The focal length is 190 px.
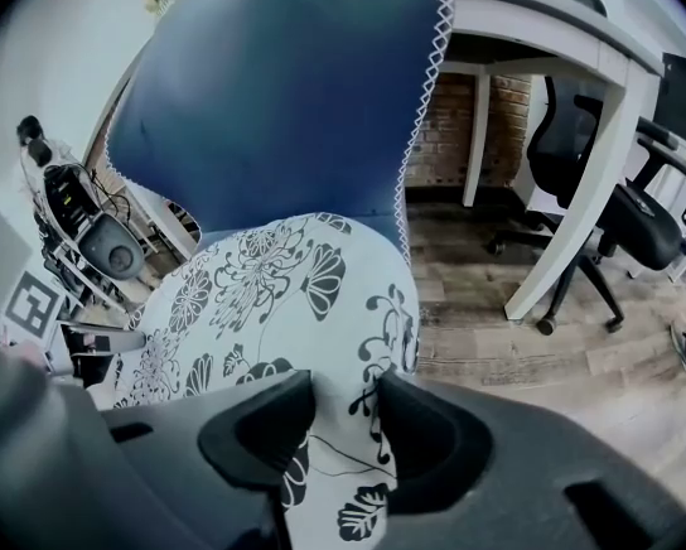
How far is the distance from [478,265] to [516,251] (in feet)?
0.736

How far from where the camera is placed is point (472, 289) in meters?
0.638

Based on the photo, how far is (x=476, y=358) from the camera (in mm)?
499

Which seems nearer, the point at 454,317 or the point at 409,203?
the point at 454,317

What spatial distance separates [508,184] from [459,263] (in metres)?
0.649

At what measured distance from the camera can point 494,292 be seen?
60.5 cm

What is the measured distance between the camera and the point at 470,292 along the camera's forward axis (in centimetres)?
63.5

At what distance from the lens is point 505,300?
573 mm

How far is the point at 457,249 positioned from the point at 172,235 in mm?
1095

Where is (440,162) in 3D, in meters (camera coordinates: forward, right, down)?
(0.846, 0.503, -0.588)

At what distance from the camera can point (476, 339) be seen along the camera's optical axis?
20.99 inches

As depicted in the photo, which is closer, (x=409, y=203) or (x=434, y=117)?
(x=434, y=117)

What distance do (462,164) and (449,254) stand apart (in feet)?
1.688

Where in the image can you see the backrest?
[279,100]

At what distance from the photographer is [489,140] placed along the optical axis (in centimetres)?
69.1

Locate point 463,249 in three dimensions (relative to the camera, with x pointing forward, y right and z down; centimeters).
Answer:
(75.8, 53.1, -11.7)

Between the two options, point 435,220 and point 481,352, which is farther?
point 435,220

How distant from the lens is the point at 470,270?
0.685m
